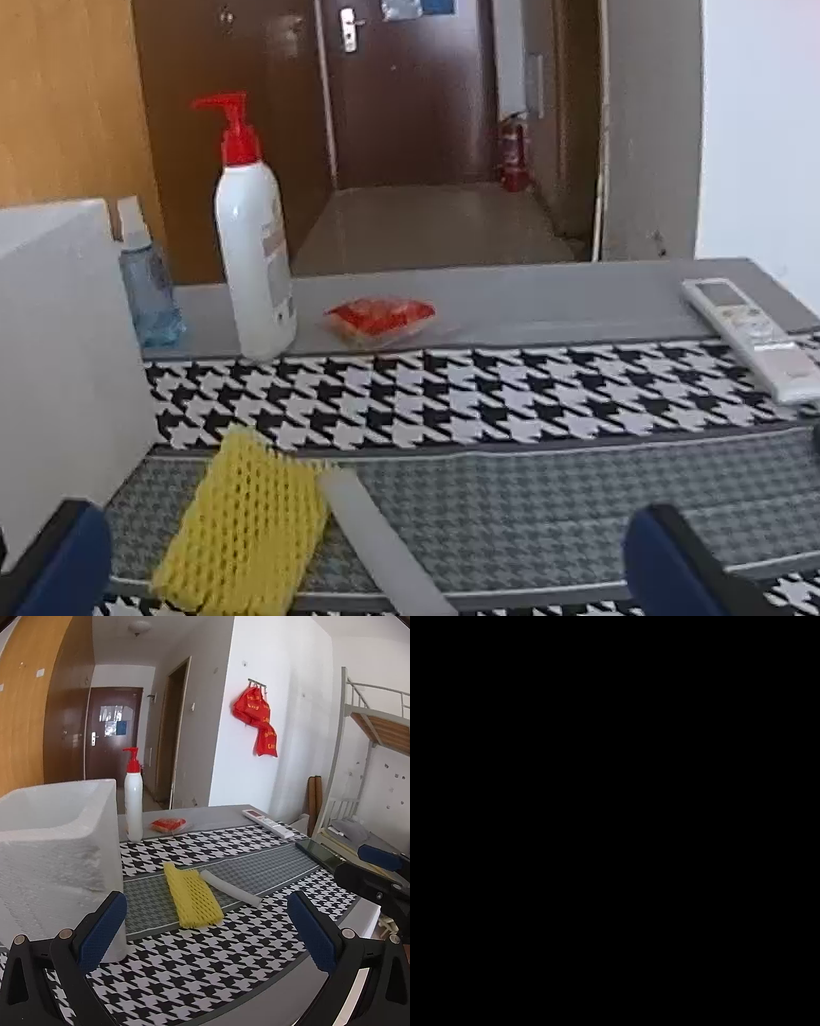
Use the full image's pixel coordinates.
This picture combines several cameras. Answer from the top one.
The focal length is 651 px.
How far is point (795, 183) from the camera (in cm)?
122.7
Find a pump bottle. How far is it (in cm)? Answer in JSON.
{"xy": [252, 260], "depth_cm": 46.0}
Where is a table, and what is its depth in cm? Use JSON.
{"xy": [576, 282], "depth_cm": 57.5}
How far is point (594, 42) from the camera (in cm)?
245.7
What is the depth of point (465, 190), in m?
3.743
